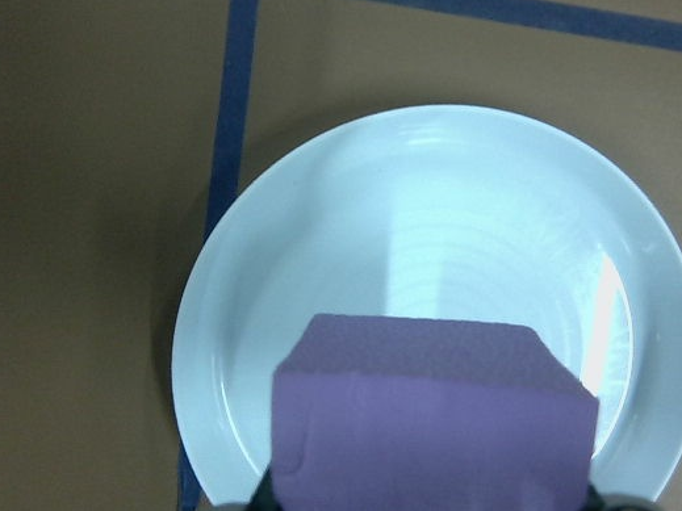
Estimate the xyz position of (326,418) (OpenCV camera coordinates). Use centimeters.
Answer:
(-0.3, 3.1, 11.9)

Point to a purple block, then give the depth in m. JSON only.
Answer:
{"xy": [432, 445], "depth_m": 0.117}

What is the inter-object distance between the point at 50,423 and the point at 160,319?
58 mm

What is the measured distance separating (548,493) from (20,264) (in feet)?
0.647

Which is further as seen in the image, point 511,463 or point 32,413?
point 32,413

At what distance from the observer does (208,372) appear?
22.9 centimetres

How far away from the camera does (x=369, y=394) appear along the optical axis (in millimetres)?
117

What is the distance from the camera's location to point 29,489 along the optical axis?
241 mm

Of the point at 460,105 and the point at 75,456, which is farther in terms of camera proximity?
the point at 75,456

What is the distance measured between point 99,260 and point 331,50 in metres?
0.114

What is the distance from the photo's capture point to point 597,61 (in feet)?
0.713

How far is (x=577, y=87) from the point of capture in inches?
8.61

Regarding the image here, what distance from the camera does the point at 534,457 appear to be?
0.115 m

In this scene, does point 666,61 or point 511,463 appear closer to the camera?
point 511,463

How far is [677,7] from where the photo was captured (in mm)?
212

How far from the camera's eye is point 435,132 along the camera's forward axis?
0.212 meters

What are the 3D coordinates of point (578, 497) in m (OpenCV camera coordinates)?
(0.046, 0.046, 0.115)

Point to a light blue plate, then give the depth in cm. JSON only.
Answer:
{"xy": [446, 217], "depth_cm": 22.4}

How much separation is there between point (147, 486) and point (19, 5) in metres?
0.182
